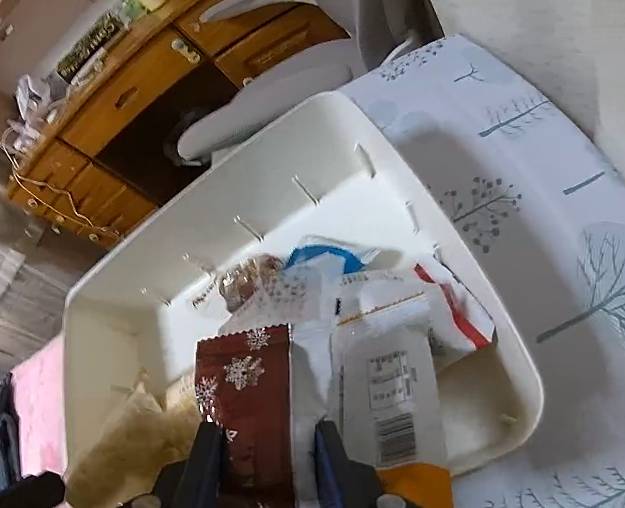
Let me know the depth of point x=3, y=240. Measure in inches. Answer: 41.7 inches
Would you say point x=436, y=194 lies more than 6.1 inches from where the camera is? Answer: yes
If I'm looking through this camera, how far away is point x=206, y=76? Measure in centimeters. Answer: 101.0 centimeters
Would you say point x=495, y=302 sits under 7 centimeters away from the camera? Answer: no
